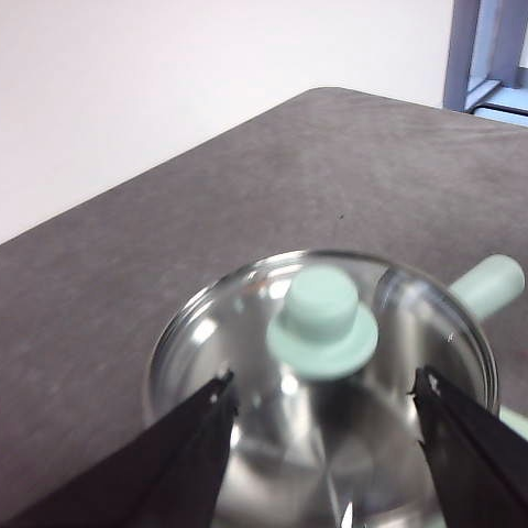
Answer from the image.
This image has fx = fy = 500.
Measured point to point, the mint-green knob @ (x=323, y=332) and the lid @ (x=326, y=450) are 8 cm apart.
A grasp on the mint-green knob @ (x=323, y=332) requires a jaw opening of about 4 cm.
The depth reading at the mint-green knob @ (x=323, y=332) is 21 cm.
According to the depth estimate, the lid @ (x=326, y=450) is 25 cm from the camera.
